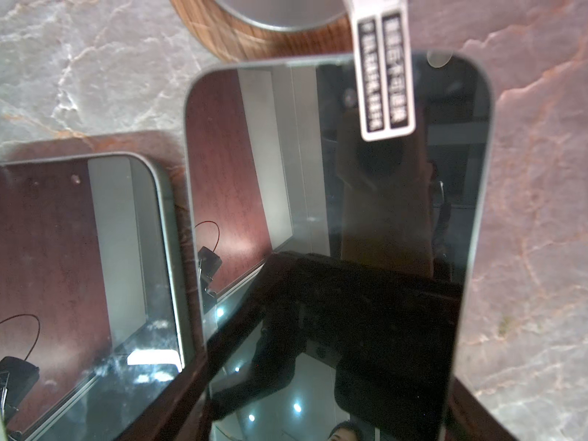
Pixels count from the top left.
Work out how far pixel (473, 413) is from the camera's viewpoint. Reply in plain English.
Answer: Its depth is about 5.9 cm.
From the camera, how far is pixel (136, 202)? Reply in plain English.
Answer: Around 8.9 cm.
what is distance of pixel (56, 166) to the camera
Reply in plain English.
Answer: Close to 9.0 cm.
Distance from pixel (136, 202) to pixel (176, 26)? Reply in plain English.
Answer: Close to 6.2 cm.
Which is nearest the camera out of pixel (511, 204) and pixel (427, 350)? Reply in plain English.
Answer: Pixel (427, 350), it seems.
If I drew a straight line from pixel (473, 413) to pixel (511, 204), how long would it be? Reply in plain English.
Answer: Just about 7.0 cm.
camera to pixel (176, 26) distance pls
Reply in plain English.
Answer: 9.2 cm from the camera.
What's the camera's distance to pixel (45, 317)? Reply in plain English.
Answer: The camera is 9.6 cm from pixel (45, 317).
